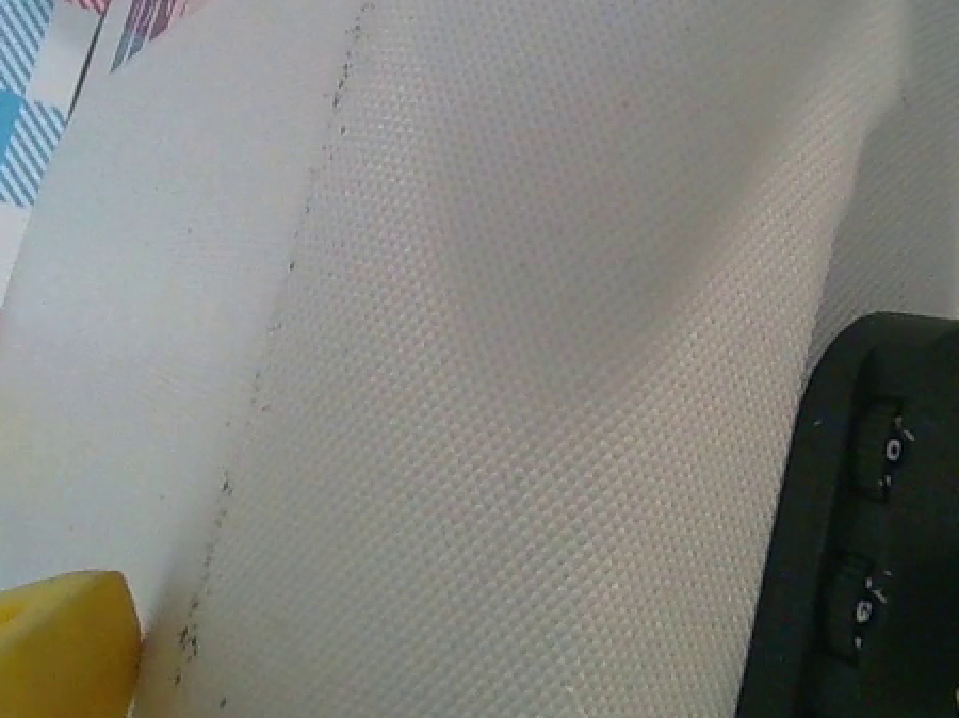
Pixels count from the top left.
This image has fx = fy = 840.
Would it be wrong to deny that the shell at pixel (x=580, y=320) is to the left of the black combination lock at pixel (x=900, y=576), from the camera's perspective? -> Yes
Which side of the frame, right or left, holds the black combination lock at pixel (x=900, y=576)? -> Right
